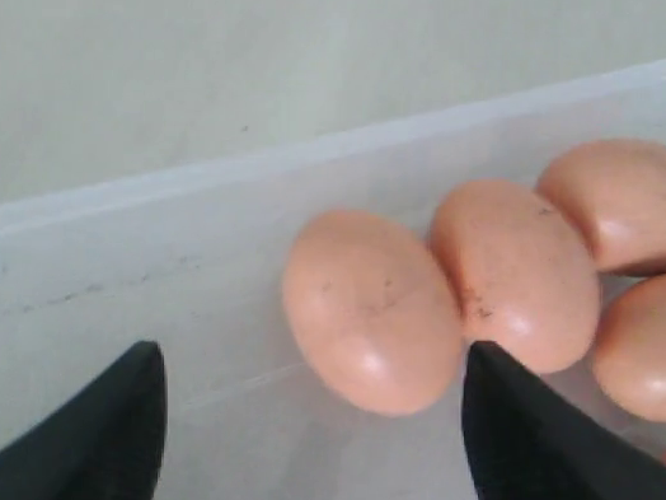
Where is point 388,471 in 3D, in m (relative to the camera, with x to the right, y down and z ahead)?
(0.016, 0.066, 0.192)

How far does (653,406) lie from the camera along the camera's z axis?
178 millimetres

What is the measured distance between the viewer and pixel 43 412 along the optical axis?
6.99 inches

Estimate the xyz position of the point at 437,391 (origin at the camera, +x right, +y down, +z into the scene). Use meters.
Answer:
(0.027, 0.036, 0.162)

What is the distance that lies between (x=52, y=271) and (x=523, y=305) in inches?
5.41

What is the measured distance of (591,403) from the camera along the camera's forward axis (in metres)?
0.21

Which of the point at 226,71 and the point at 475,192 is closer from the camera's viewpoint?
the point at 475,192

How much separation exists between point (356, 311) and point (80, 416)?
3.12 inches

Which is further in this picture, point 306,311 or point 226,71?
point 226,71

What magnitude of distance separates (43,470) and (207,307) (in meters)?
0.12

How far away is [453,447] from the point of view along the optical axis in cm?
19.8

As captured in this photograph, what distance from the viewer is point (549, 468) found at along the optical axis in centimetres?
8.6

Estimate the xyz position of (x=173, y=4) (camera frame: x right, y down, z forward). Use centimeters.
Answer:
(-5.9, -9.1, 22.9)

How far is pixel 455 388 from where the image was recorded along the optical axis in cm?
20.4

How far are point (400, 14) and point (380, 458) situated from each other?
0.547 feet

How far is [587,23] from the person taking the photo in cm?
26.5

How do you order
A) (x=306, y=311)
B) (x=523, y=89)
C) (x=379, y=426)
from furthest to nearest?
1. (x=523, y=89)
2. (x=379, y=426)
3. (x=306, y=311)

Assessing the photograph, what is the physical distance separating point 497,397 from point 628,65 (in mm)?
211

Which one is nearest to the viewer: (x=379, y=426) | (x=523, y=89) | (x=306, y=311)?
(x=306, y=311)

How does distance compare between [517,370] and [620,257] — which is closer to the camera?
[517,370]

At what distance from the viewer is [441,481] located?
0.19 metres

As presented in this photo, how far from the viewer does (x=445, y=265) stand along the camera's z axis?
0.17 meters

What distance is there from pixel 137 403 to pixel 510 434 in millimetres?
57
